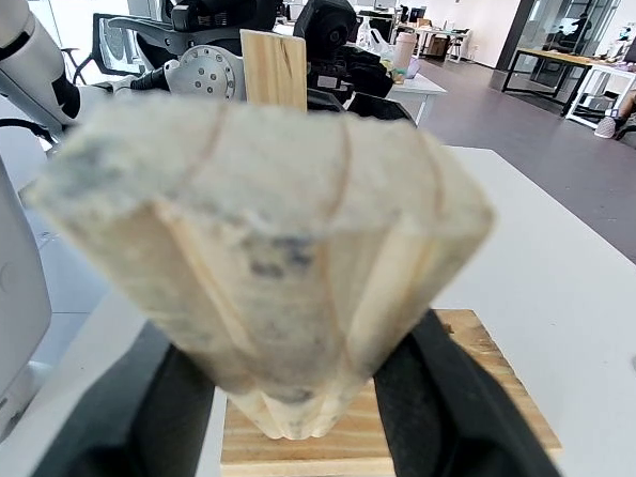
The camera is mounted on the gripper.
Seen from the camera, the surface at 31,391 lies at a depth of 22.2 cm.
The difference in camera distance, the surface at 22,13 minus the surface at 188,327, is 21.0 cm.
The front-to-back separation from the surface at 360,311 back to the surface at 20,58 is 21.5 cm.
